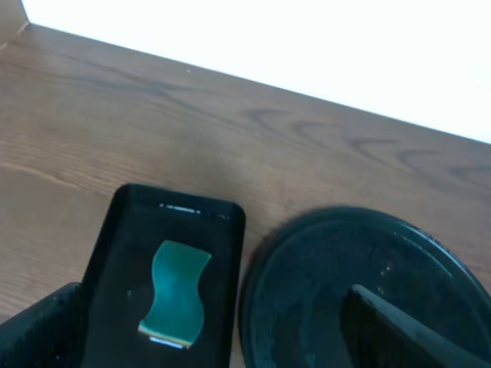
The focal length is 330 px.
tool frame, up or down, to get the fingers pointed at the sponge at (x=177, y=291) down
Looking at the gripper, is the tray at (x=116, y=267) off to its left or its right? left
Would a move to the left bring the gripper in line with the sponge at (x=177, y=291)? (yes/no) yes
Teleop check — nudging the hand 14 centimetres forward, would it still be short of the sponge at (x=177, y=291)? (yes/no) yes
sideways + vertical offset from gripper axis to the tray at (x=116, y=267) 135 millimetres to the left / 226 millimetres down
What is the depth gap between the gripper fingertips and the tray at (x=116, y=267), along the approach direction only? 282 millimetres
